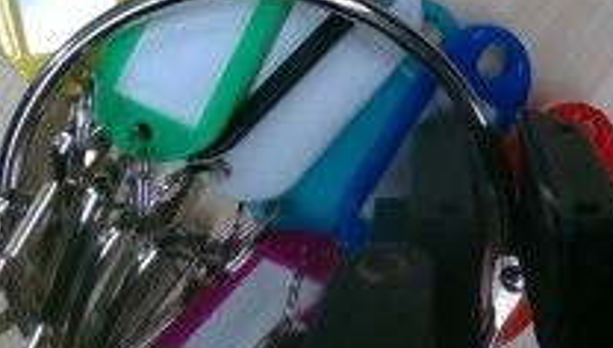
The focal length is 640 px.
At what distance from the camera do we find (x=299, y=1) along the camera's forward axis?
0.10 meters

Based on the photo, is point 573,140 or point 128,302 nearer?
point 573,140

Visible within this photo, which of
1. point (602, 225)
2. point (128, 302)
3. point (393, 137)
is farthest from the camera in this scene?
point (128, 302)

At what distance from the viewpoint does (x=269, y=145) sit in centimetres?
10.7

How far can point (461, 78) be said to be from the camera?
0.09m

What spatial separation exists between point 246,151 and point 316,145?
0.01 meters

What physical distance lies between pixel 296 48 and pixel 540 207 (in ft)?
0.16

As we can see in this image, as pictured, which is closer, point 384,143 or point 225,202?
point 384,143

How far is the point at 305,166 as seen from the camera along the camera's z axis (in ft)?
0.36

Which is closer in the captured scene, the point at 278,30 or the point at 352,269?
the point at 352,269

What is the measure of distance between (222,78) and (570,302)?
0.06 m

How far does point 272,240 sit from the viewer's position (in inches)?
4.37

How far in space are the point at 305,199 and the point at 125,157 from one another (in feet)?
0.10

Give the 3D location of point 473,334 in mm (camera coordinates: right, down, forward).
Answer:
(19, 19, 74)

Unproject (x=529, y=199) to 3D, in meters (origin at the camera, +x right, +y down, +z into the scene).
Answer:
(0.029, 0.003, 0.081)

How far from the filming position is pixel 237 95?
0.341ft

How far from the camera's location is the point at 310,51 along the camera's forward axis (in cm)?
10.2

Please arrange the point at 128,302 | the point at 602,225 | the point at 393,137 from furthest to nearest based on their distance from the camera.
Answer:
the point at 128,302 → the point at 393,137 → the point at 602,225

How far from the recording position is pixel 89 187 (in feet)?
0.36

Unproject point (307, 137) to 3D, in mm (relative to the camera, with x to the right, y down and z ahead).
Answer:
(1, -6, 107)

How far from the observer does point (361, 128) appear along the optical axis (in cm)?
10.4

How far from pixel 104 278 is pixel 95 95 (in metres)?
0.03
